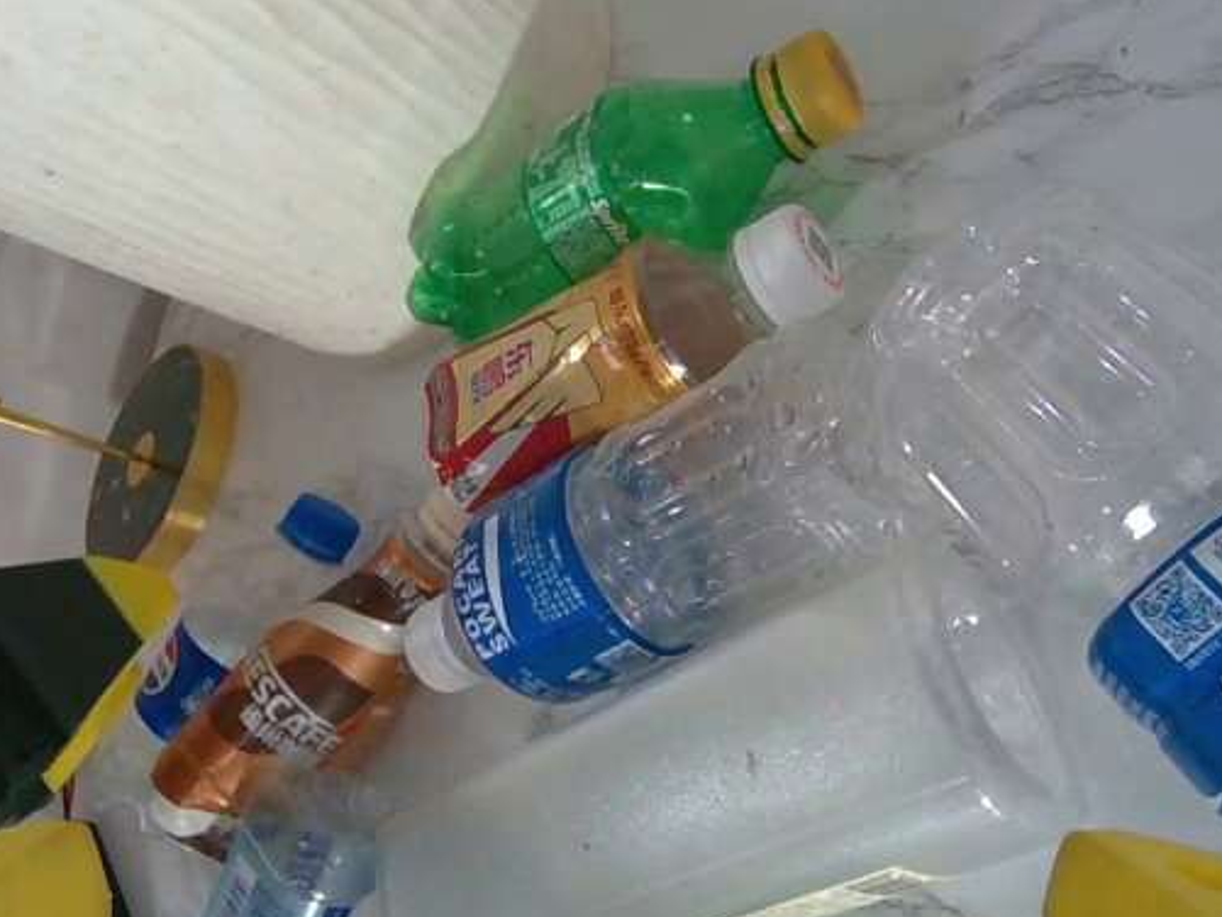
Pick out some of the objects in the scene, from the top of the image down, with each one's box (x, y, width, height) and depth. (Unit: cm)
green plastic bottle: [407, 29, 456, 312]; 27.9 cm
clear water bottle: [407, 315, 500, 387]; 21.2 cm
blue label plastic bottle: [451, 451, 239, 251]; 24.5 cm

